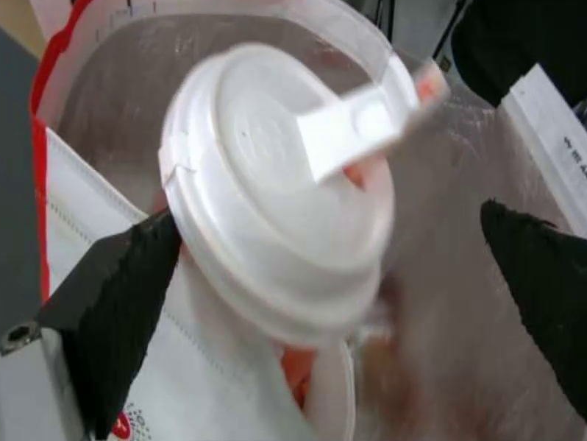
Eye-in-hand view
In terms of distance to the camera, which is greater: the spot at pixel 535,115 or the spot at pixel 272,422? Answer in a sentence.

The spot at pixel 535,115 is more distant.

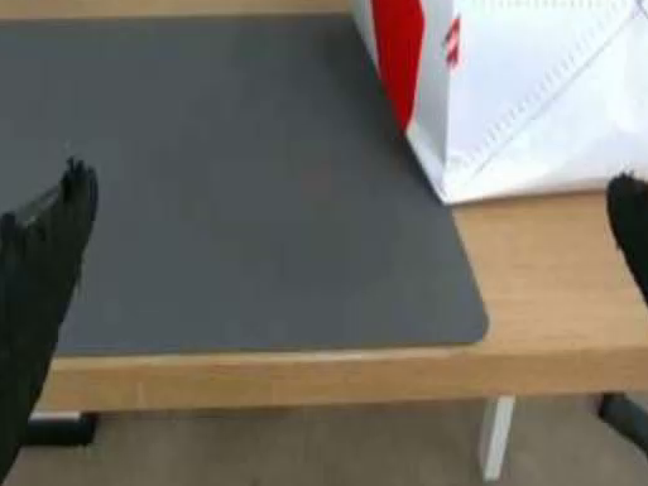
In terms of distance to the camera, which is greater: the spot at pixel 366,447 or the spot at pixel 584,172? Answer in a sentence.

The spot at pixel 366,447 is more distant.

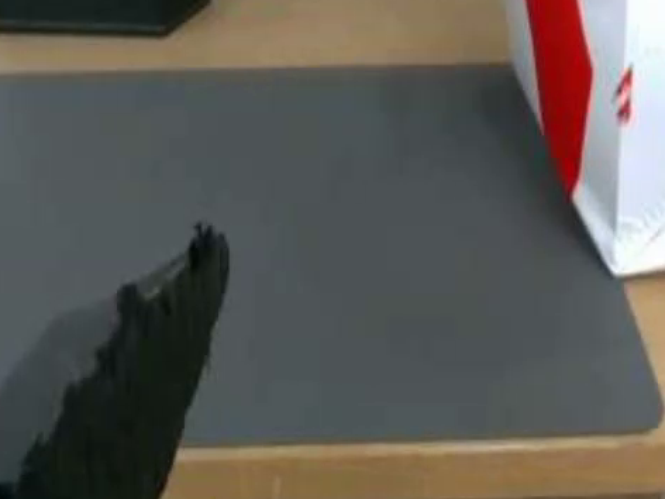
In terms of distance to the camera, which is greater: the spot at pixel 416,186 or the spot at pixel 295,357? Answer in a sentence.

The spot at pixel 416,186 is more distant.

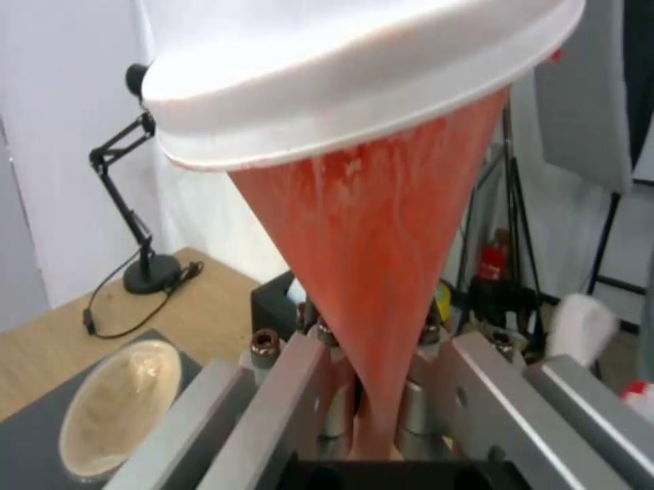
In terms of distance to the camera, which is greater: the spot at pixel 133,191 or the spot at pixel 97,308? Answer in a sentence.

The spot at pixel 133,191 is more distant.

